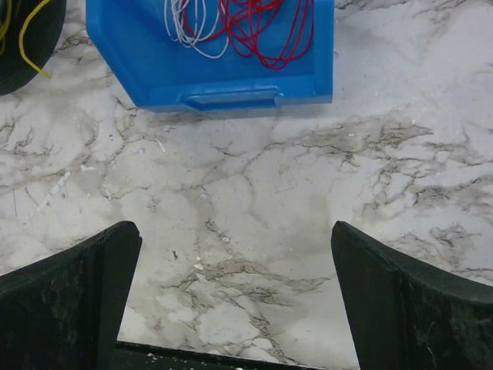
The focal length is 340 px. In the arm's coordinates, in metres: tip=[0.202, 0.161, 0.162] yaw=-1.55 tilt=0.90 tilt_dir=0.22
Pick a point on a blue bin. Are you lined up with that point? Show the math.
Blue bin: at (182, 90)
Where the gripper would land, going straight down: (283, 209)
Error right in the picture ≈ -0.066 m
Error up in the picture ≈ 0.093 m
Picture right, in the arm's axes = (cos(yaw), sin(yaw)) = (cos(-1.55), sin(-1.55)) = (0.021, -1.000)
Picture up, in the arm's axes = (-sin(yaw), cos(yaw)) = (1.000, 0.021)
Move = error right * picture right + error up * picture up = -0.066 * (0.021, -1.000) + 0.093 * (1.000, 0.021) = (0.092, 0.068) m
New position = tip + move = (0.202, 0.161) + (0.092, 0.068) = (0.294, 0.229) m
Distance to move = sqrt(0.092^2 + 0.068^2) = 0.114 m
Lined up (within 0.02 m)? 0.114 >= 0.02, so no
